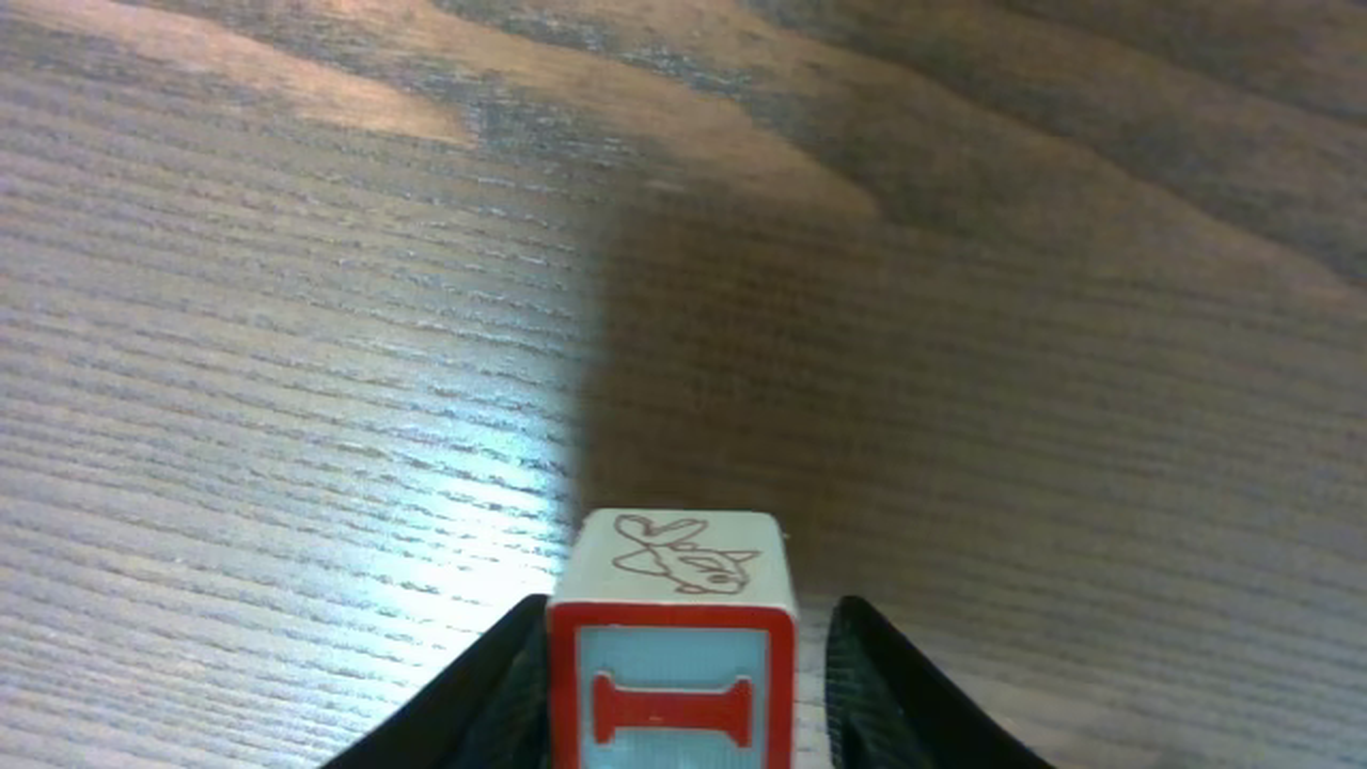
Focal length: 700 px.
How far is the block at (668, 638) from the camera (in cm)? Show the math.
Actual size ≈ 2.8 cm
Edge pixels: (550, 638), (795, 638)
Size in the image = 795 - 550 = 245 px
Depth = focal length · actual size / size in the image = 700 · 2.8 / 245 = 8.0 cm
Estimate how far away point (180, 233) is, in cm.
10.5
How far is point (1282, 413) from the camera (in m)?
0.103
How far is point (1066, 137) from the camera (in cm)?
9.8
